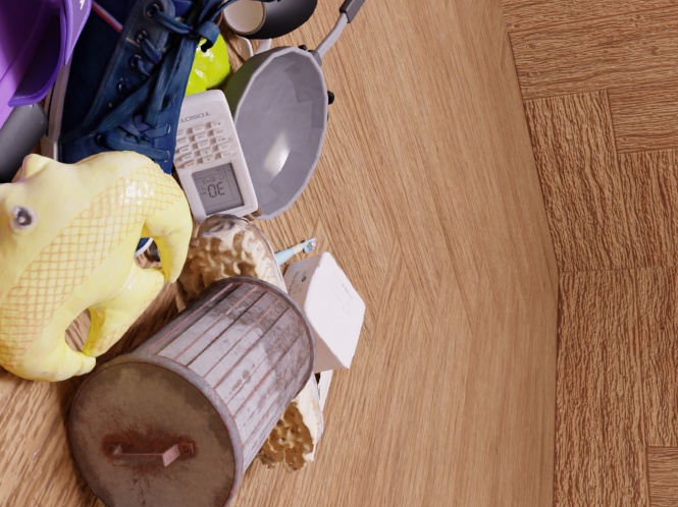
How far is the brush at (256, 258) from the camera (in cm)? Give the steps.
Opposite edges: (198, 223), (311, 461)
Real span parallel to the image plane ~ 24.5 cm
Apparent span = sqrt((311 - 198)**2 + (461 - 223)**2) = 263 px
Focal length ~ 940 px
Depth = focal length * real span / apparent span = 940 * 24.5 / 263 = 87.6 cm
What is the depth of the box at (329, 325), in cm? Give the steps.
Opposite edges: (287, 268), (325, 399)
Real span parallel to the image plane ~ 15.4 cm
Apparent span = sqrt((325 - 287)**2 + (399 - 268)**2) = 136 px
Depth = focal length * real span / apparent span = 940 * 15.4 / 136 = 106.4 cm
